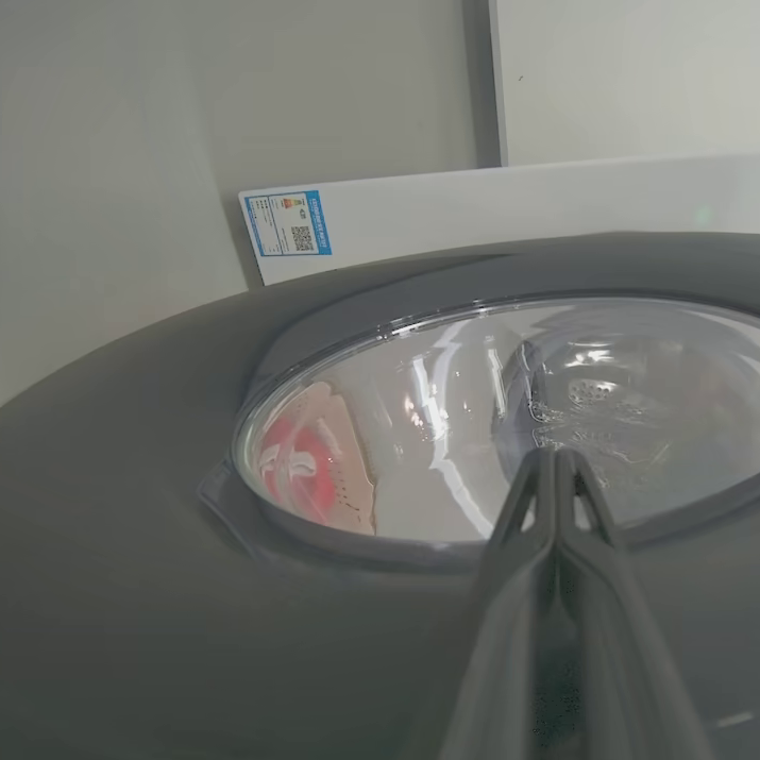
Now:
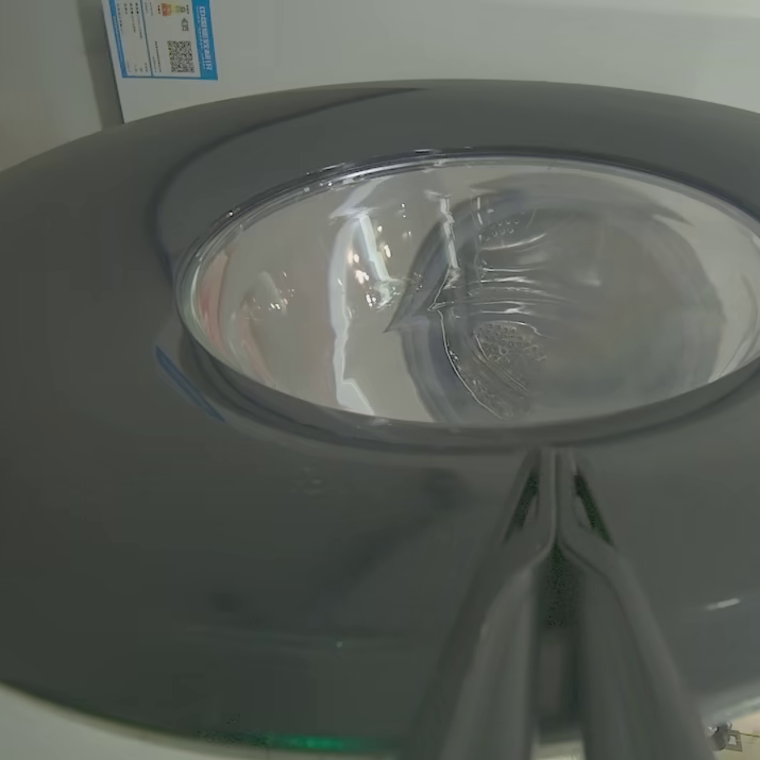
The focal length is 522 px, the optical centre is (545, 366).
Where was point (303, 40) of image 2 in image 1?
[391, 215]
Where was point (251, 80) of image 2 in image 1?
[356, 250]
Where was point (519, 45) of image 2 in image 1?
[568, 196]
